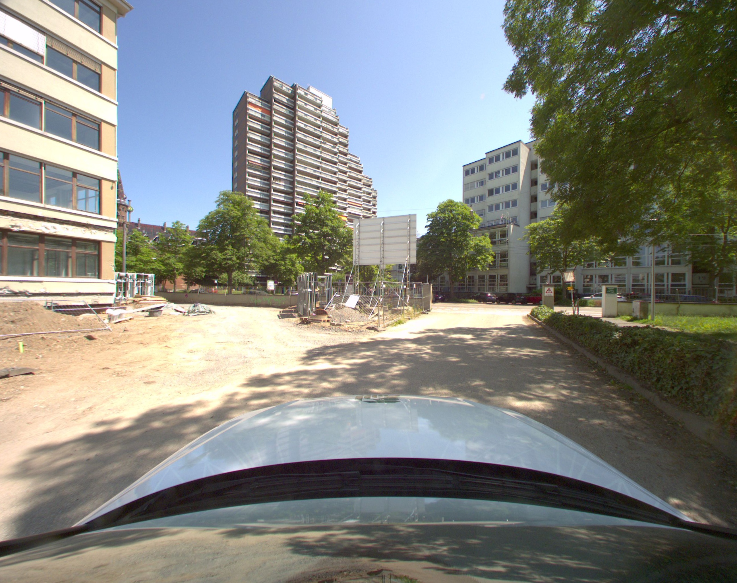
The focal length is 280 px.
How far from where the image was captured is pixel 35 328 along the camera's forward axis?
8.59 metres

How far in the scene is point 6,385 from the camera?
4.43 m

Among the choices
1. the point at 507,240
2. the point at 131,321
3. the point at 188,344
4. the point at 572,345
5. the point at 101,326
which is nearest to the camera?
the point at 572,345

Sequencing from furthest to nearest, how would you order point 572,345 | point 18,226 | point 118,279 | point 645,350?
point 118,279, point 18,226, point 572,345, point 645,350

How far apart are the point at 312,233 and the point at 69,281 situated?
16.6 m

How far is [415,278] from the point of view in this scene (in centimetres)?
4378

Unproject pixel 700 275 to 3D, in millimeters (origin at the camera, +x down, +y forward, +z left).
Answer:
(-1825, 36570, -43385)

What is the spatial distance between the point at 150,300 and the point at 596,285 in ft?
179

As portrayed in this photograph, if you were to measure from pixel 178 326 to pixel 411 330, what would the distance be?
10.1 m

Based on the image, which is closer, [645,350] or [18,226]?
[645,350]

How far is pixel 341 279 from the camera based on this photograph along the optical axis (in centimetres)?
4972

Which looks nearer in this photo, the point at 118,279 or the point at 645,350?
the point at 645,350

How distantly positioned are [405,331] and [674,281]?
147 ft

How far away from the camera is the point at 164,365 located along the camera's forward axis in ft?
19.4

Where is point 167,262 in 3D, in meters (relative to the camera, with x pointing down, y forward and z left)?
(-3.35, 34.56, 25.83)

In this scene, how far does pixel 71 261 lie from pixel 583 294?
184 ft

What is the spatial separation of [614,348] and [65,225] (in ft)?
88.1

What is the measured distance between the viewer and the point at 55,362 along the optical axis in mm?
5794

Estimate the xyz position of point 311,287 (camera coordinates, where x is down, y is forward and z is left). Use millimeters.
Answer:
(-144, 15166, 3422)

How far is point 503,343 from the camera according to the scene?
8.04 m

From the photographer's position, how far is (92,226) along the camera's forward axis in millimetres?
18164

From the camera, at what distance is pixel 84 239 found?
17856 millimetres

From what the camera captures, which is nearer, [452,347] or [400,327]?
[452,347]
